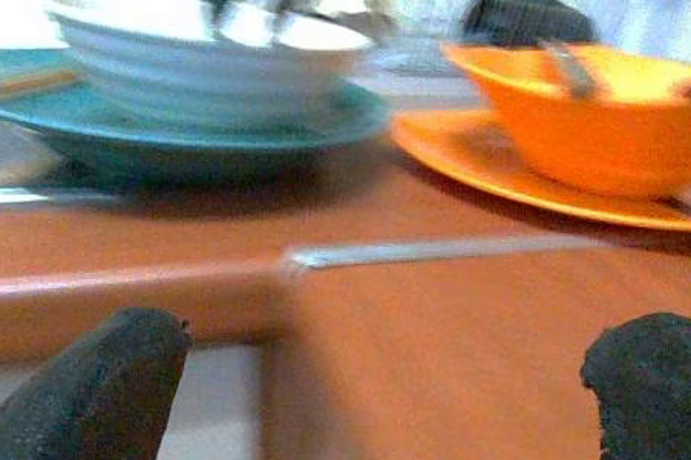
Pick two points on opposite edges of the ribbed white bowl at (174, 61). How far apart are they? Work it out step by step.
Physical size ≈ 12.7 cm
Endpoints: (69, 50), (340, 79)
Apparent size = sqrt((340 - 69)^2 + (79 - 50)^2) = 273 px
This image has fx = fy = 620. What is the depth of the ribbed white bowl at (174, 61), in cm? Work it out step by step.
Depth = focal length * physical size / apparent size = 620 * 12.7 / 273 = 28.8 cm
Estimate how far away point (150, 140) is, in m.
0.242
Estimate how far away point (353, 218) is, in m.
0.287
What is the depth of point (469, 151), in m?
0.374
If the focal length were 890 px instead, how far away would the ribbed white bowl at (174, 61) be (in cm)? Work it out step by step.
Depth = focal length * physical size / apparent size = 890 * 12.7 / 273 = 41.4 cm
